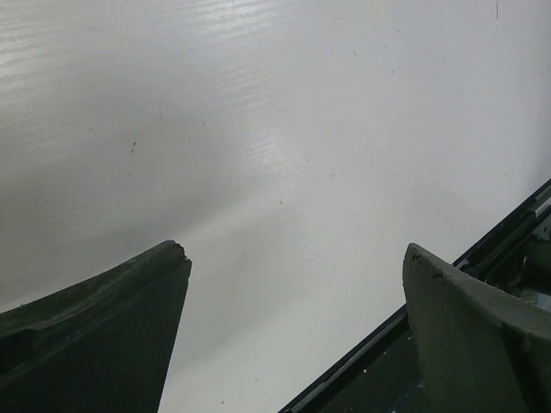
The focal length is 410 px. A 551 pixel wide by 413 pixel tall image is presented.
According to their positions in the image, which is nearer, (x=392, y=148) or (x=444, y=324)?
(x=444, y=324)

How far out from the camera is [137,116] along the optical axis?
0.191 metres

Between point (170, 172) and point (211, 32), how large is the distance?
72mm

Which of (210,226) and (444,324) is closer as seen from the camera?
(444,324)

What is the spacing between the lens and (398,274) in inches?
12.97

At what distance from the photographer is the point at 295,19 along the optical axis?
23.2 centimetres

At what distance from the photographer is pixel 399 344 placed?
0.349m

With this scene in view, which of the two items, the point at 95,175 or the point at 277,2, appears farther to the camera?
the point at 277,2

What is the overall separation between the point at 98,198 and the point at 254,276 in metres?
0.098

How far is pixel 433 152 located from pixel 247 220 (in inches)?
7.22

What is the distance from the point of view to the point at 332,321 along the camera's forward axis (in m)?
0.291

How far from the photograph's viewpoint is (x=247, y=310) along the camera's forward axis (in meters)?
0.246

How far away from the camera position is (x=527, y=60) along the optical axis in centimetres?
40.7

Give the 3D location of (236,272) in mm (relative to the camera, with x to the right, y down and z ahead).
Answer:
(-22, 37, 237)

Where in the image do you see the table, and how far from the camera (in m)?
(278,114), 0.236 m

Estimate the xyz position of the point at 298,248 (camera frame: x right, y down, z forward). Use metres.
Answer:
(0.015, 0.027, 0.261)

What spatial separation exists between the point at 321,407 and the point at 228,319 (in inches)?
4.79

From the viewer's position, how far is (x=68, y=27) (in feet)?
0.557
